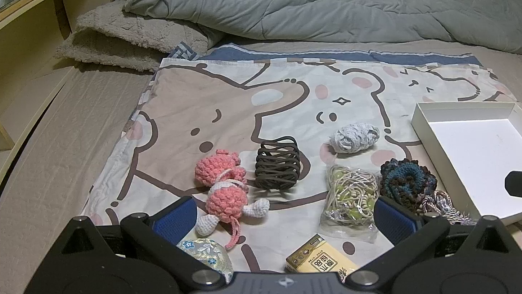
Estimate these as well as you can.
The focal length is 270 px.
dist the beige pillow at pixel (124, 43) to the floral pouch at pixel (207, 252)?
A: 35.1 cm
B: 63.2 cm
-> B: 63.2 cm
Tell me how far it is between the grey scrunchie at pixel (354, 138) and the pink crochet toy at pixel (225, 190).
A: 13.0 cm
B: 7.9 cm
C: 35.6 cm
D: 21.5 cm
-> D: 21.5 cm
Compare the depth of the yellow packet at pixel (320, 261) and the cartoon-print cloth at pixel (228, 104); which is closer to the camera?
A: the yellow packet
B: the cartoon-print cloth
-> A: the yellow packet
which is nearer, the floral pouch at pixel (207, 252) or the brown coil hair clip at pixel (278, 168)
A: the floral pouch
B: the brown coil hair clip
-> A: the floral pouch
